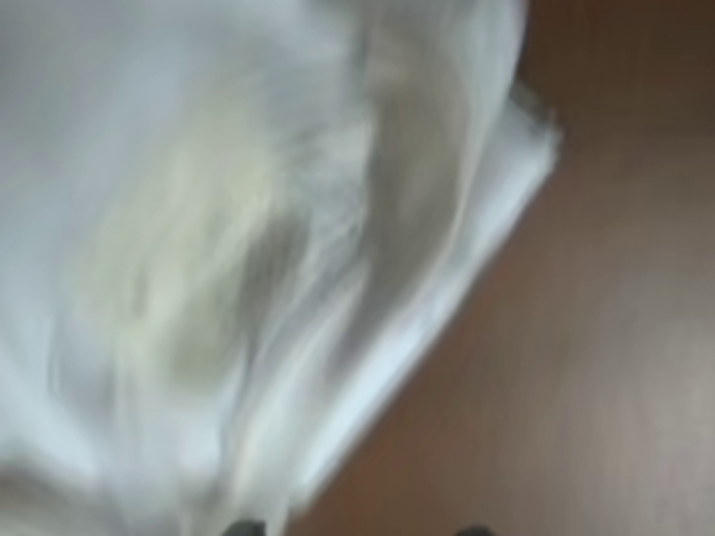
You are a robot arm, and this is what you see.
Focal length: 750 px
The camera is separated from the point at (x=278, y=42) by 0.207 meters.
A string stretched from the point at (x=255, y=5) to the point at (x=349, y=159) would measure 0.049 meters.
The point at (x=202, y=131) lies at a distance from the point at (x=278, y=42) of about 0.033 meters.
